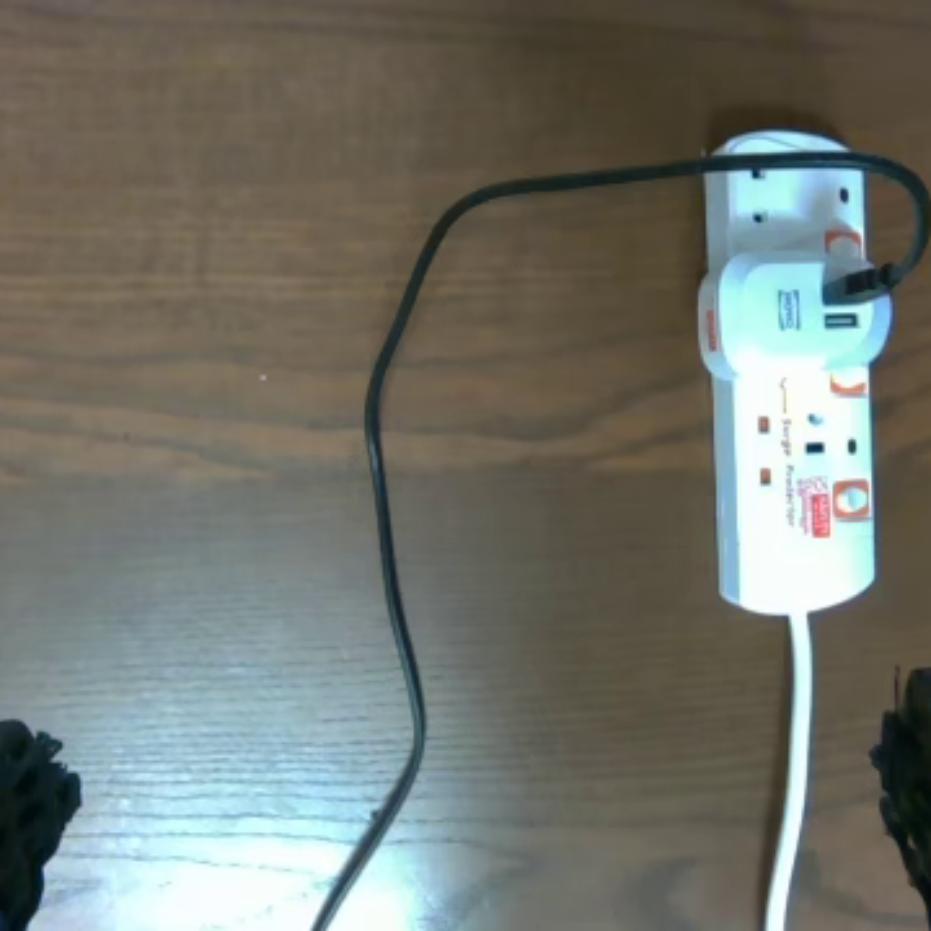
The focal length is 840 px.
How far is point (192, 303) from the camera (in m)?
0.368
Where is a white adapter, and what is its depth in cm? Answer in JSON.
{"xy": [790, 347], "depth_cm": 32.6}
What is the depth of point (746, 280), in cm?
32.5
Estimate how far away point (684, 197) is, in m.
0.382
